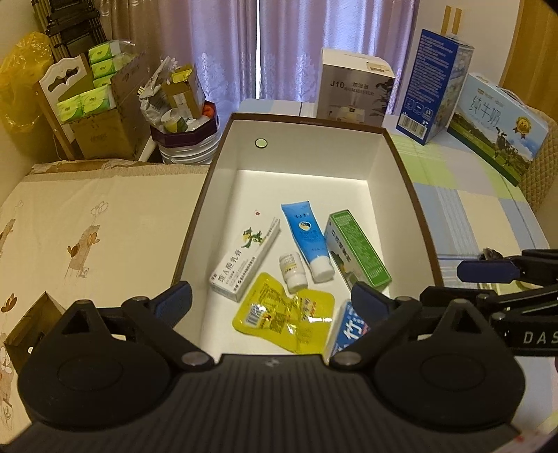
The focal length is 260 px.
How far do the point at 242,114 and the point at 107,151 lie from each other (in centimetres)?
84.7

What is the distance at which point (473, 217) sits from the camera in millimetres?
405

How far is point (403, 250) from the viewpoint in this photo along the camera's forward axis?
0.948 ft

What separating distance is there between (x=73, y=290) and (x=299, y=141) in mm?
718

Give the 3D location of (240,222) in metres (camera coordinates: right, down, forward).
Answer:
(-0.047, 0.002, 0.384)

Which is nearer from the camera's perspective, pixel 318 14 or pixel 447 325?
pixel 447 325

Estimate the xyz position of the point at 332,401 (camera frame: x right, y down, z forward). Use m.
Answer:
(0.013, 0.038, 0.044)

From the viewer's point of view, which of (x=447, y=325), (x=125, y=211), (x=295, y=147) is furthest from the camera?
(x=125, y=211)

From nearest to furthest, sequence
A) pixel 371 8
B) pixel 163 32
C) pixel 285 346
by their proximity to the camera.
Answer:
pixel 285 346, pixel 371 8, pixel 163 32

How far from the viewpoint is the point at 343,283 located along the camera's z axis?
1.069 feet

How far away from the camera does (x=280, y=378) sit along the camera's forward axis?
2.05 inches

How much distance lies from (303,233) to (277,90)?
4.309 feet

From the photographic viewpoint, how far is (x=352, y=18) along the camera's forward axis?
1.01 m

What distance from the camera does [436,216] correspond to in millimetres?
405

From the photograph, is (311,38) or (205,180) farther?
(311,38)

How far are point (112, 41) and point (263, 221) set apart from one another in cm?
120.3

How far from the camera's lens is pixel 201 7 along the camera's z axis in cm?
101.8

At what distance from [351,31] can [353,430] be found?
1.53 m

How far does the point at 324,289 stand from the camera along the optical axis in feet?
1.05

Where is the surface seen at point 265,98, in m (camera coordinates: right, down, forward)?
(-0.042, -0.736, 1.441)

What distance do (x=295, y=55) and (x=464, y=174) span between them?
1.14 meters

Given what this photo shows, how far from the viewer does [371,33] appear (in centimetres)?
104.6

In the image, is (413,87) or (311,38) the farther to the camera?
(311,38)
